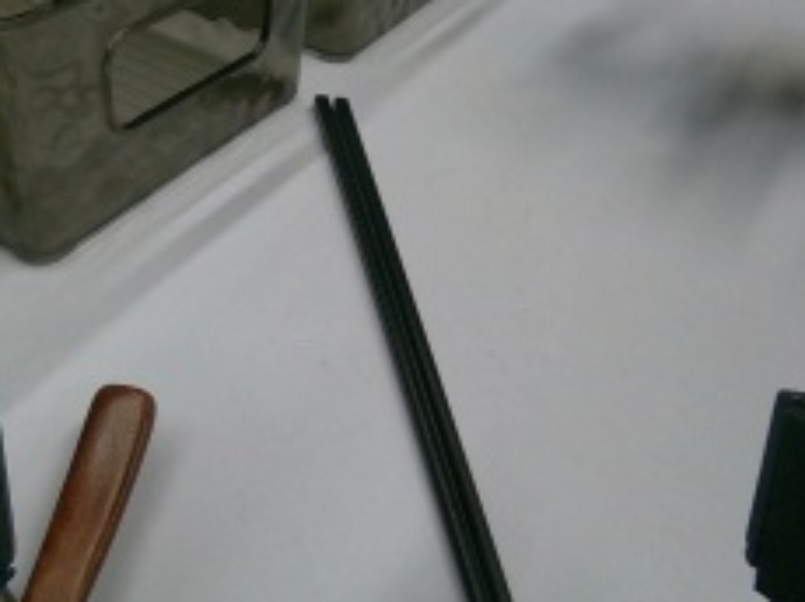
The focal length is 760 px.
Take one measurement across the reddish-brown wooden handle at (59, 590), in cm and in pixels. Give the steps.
Physical size ≈ 1.2 cm
Endpoints: (30, 579), (85, 600)
Size in pixels = √((85 - 30)² + (600 - 579)²) = 59 px
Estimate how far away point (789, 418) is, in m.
0.08
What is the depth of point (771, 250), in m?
0.28
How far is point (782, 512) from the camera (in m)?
0.08
